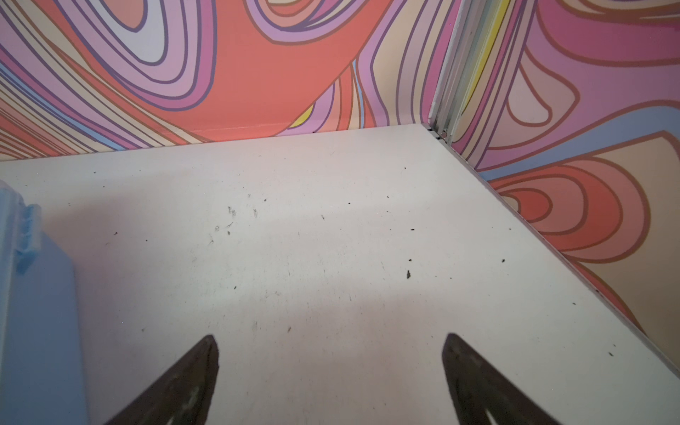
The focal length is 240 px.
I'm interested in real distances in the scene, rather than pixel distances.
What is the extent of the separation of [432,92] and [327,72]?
0.19 meters

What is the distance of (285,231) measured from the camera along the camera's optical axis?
0.24m

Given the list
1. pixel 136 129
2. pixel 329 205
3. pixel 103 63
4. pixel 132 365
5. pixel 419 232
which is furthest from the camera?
pixel 136 129

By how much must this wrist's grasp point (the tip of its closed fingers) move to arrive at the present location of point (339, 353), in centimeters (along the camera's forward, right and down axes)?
(7.1, 1.0, 4.2)

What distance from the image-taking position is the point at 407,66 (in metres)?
0.39

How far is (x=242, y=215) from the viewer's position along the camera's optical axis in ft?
0.85

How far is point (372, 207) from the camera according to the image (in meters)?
0.27

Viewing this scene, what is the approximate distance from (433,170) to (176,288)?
1.021ft

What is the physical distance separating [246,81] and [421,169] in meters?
0.29

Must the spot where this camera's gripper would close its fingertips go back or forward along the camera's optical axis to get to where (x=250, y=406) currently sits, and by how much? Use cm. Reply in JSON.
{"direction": "forward", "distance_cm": 5.0}

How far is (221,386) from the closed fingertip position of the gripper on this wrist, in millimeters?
102

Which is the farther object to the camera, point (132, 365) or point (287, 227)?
point (287, 227)

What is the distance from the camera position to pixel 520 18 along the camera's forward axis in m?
0.29

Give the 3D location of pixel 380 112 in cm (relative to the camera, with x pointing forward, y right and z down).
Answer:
(42.9, 9.7, -16.7)

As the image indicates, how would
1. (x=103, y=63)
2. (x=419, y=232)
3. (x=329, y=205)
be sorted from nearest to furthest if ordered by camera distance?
(x=419, y=232) → (x=329, y=205) → (x=103, y=63)

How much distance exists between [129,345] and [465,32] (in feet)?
1.70

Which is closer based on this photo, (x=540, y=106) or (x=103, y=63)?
(x=540, y=106)

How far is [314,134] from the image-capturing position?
38.6cm

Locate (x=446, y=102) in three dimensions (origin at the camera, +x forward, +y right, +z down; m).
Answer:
(0.416, 0.211, -0.180)

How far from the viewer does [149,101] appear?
14.02 inches

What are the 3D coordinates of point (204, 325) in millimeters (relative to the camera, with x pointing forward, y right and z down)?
(178, -91, 80)

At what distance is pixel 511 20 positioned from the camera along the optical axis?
0.31 metres

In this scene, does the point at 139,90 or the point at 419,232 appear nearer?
the point at 419,232

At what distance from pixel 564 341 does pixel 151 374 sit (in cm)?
28.6

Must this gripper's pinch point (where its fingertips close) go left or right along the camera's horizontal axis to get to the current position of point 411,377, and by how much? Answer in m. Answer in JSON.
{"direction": "right", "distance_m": 0.057}

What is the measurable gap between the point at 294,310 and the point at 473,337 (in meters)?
0.13

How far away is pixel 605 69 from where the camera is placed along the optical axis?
224mm
